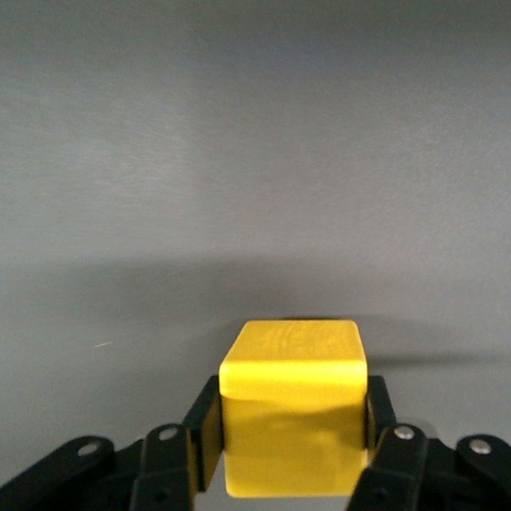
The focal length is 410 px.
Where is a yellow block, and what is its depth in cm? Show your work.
Location: (294, 377)
Edge pixels: (223, 408), (364, 408)
Span in pixels = 364 - 223 = 141 px
Physical span: about 4.9 cm
Distance from the camera = focal length * physical span / span in pixels = 410 * 4.9 / 141 = 14.2 cm
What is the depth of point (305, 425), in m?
0.142
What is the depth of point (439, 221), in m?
0.198
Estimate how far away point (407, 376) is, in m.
0.208
